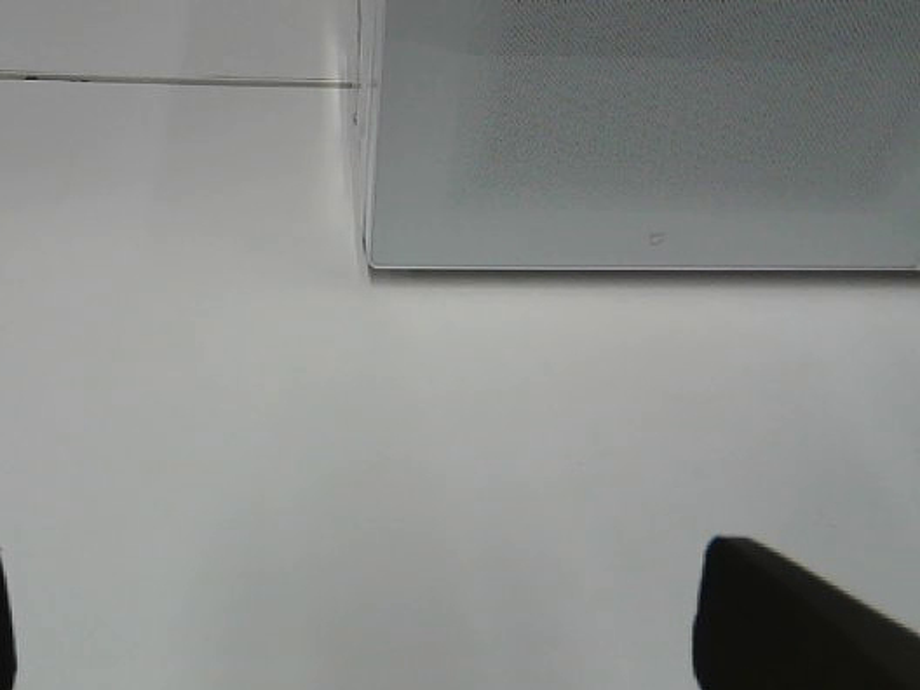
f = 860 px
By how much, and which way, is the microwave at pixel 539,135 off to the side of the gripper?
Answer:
9.9cm right.
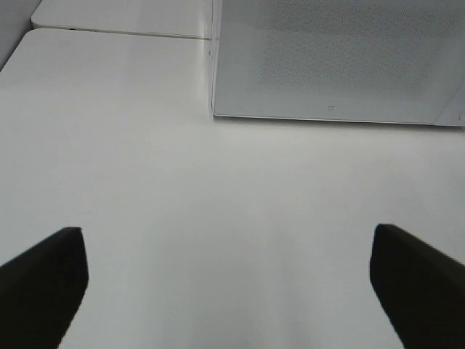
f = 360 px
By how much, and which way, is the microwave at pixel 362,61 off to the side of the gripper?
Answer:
16.5cm right.
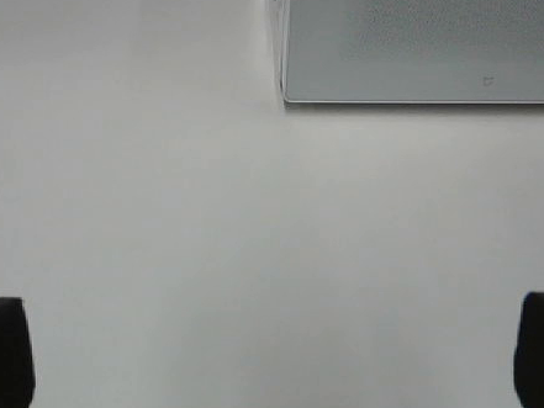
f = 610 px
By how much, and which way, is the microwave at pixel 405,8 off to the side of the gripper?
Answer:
9.9cm right.
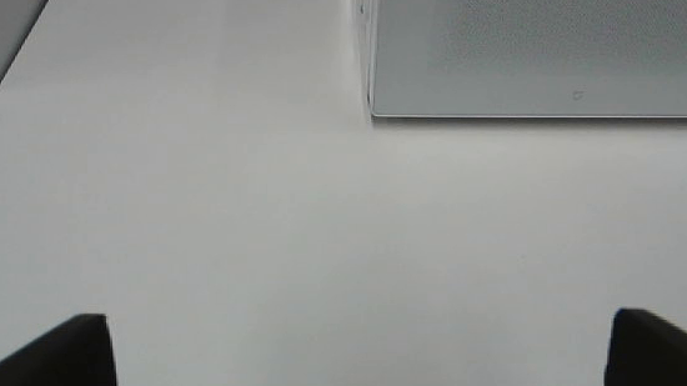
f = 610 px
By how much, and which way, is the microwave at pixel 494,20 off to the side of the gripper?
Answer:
9.5cm right.
